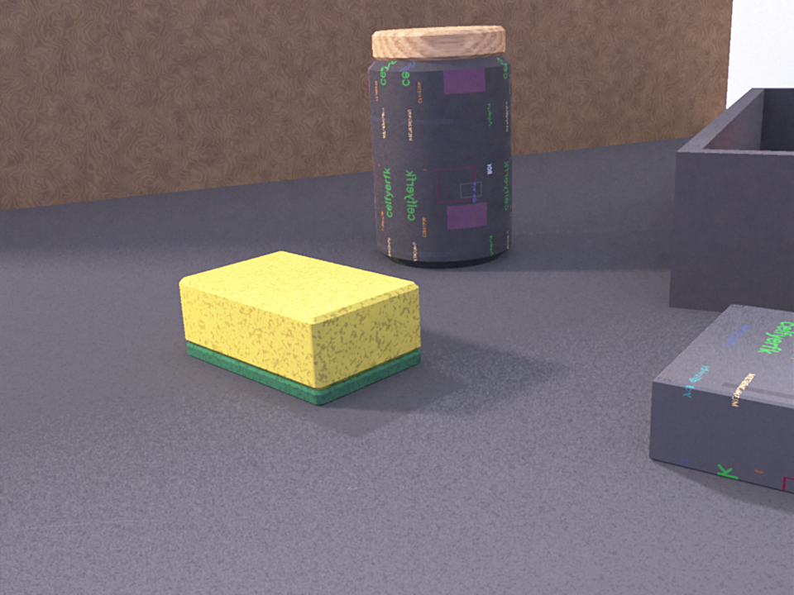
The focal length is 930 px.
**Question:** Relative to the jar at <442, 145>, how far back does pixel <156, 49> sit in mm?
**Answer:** 253

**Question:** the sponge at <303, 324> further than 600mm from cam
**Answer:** Nope

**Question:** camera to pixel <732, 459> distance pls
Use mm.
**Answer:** 285

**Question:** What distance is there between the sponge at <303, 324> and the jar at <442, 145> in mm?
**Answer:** 189

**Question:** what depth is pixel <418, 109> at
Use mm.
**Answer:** 496

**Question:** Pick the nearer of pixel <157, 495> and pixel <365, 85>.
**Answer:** pixel <157, 495>

